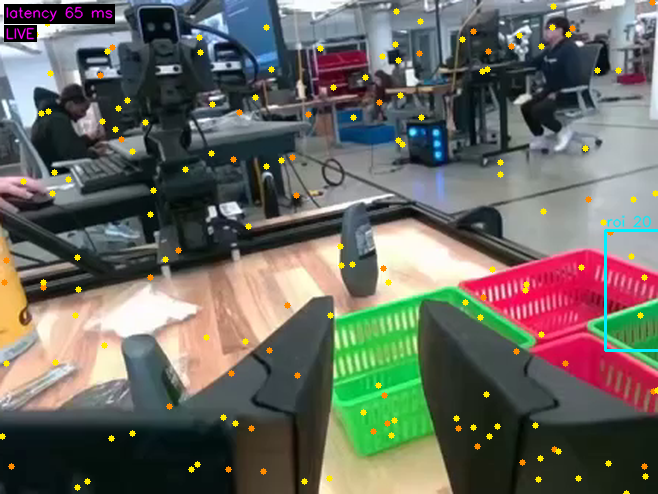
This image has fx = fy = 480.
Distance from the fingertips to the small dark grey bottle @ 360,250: 0.43 m.
